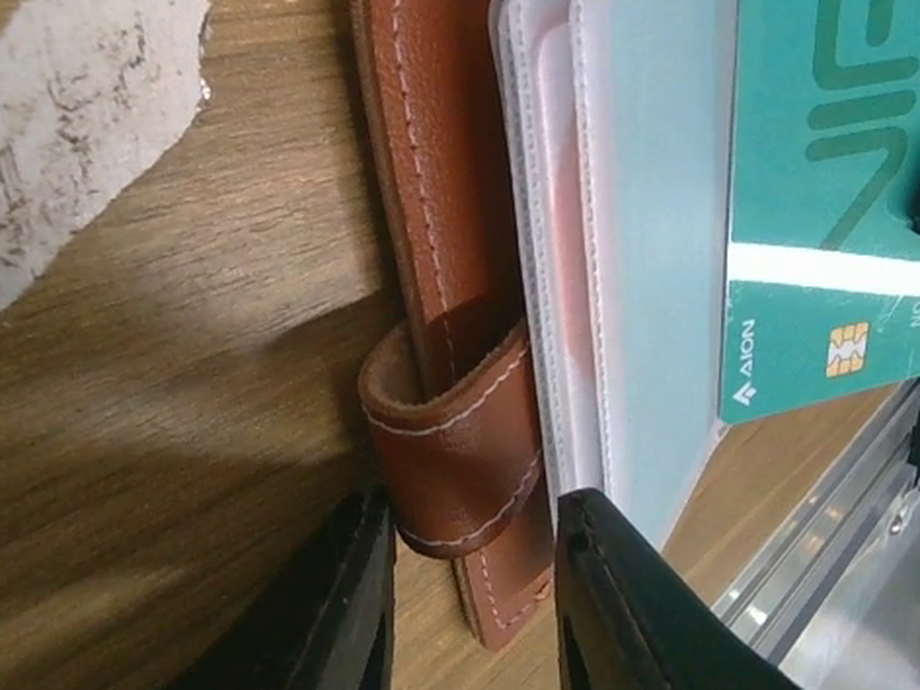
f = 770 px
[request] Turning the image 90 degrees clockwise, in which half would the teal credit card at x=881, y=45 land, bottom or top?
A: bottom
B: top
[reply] A
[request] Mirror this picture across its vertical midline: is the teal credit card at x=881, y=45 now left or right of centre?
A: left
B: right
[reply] A
